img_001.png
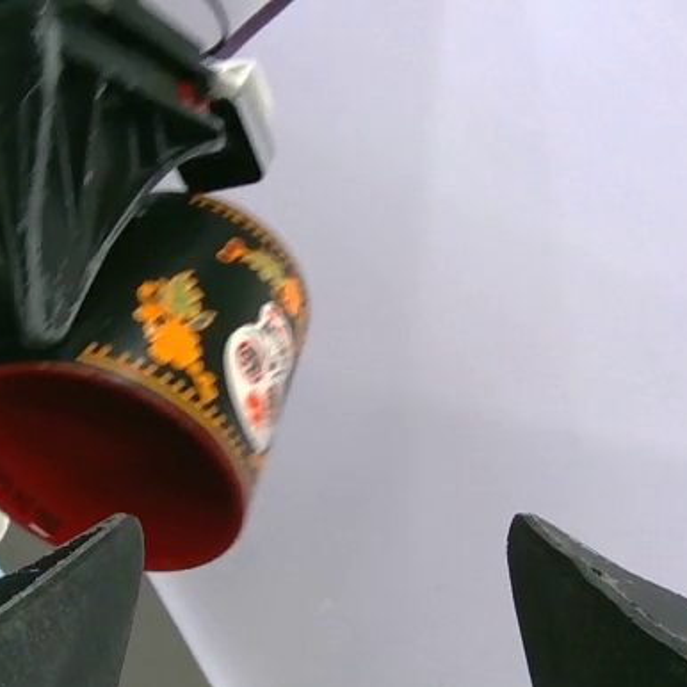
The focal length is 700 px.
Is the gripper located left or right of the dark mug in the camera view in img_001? Right.
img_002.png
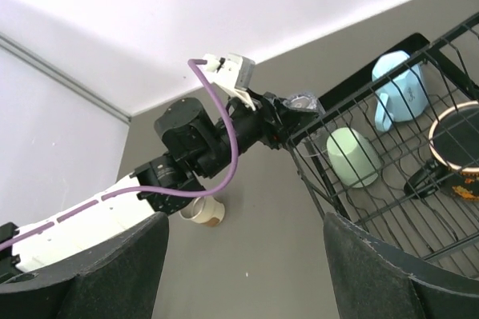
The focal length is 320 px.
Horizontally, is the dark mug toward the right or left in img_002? Right.
